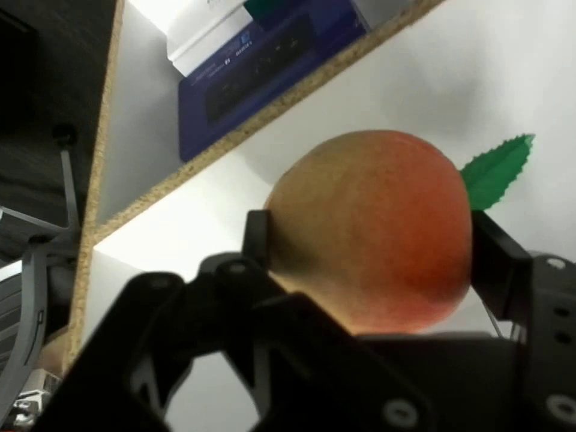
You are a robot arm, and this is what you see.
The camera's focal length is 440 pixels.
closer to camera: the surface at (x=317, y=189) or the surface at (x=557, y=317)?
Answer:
It's the surface at (x=557, y=317).
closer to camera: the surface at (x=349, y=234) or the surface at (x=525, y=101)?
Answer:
It's the surface at (x=349, y=234).
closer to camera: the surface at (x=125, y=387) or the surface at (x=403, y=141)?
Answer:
It's the surface at (x=125, y=387).
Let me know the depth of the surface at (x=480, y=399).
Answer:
The surface at (x=480, y=399) sits about 0.078 m away.
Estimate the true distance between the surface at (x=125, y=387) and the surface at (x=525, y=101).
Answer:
It comes to 0.221 m.
